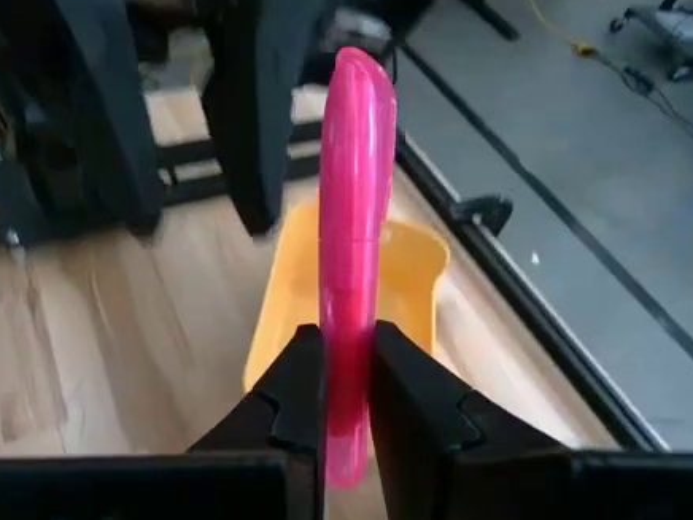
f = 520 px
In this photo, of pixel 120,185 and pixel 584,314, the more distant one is pixel 584,314.
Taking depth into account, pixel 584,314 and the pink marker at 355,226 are 72 inches apart.
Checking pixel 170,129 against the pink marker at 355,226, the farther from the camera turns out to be pixel 170,129.
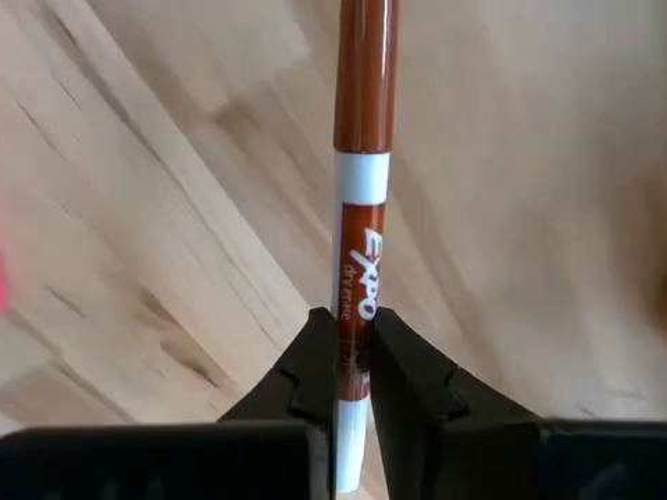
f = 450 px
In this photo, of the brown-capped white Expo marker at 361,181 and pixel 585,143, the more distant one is pixel 585,143.
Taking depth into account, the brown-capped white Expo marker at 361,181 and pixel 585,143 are 4 inches apart.
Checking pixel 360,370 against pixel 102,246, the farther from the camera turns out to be pixel 102,246.
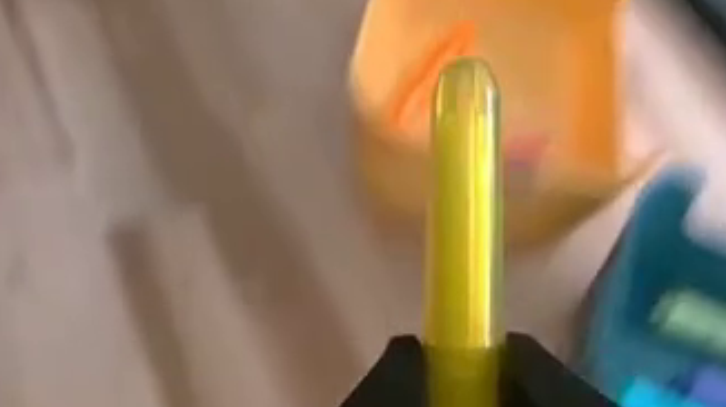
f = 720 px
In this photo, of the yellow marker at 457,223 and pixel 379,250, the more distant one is pixel 379,250.
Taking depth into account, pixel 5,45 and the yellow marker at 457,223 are 14 inches apart.
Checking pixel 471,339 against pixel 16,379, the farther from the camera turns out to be pixel 16,379.
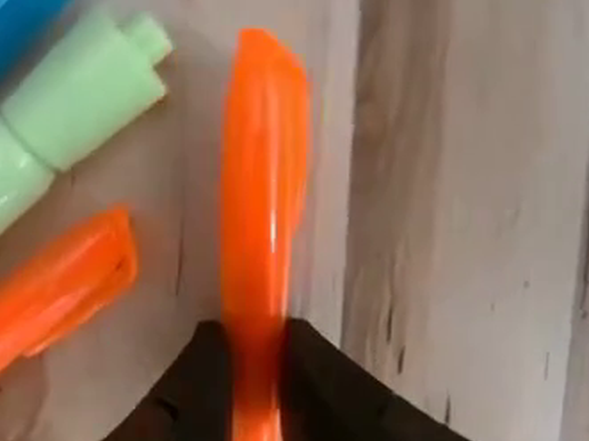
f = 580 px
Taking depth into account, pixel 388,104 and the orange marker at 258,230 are 1 inch apart.
